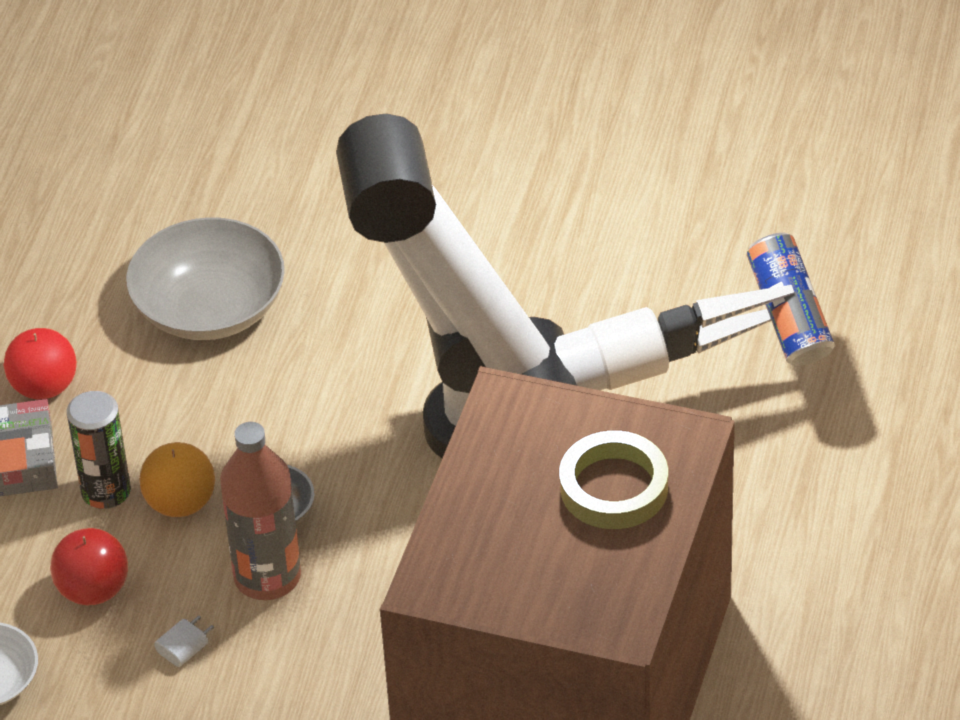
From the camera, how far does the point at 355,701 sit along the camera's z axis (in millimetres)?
3706

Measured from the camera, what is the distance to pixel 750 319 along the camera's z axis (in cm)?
389.8

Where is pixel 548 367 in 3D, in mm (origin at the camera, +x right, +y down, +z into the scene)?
(70, 8, 3801)

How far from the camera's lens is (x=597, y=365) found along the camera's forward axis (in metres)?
3.823

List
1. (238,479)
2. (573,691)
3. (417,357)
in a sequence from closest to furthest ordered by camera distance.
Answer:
1. (573,691)
2. (238,479)
3. (417,357)

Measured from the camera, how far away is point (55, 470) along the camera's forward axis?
391.3cm

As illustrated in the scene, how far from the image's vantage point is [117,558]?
376.9 centimetres

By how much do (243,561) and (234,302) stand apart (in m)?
0.420

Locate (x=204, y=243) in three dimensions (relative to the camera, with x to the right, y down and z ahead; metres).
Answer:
(-0.306, -0.129, 4.116)

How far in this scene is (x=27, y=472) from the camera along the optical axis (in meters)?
3.887

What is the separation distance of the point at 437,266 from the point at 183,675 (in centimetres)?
48.6

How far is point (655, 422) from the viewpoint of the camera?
11.760 ft

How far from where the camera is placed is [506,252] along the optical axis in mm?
4126

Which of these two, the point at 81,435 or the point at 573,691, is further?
the point at 81,435

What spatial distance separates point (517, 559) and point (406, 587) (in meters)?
0.108

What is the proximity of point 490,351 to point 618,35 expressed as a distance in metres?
0.711

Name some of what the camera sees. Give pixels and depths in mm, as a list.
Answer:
- bottle (260, 517): 3704 mm
- bowl (206, 277): 4110 mm

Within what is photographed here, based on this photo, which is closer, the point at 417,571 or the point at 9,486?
the point at 417,571
